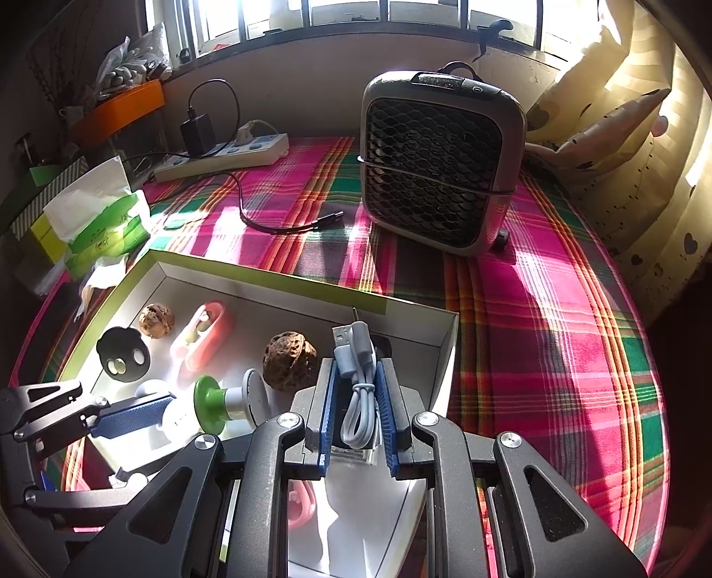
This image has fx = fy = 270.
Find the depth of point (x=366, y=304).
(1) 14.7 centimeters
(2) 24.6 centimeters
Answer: (1)
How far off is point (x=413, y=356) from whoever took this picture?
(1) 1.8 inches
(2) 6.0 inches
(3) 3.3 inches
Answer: (2)
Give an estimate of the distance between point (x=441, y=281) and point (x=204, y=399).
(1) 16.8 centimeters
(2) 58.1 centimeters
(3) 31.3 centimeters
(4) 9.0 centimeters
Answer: (1)
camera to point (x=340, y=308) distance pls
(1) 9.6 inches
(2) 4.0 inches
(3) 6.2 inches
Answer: (3)
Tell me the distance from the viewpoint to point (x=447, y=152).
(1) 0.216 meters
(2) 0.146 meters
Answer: (2)
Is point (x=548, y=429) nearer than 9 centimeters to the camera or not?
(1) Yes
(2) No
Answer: (2)
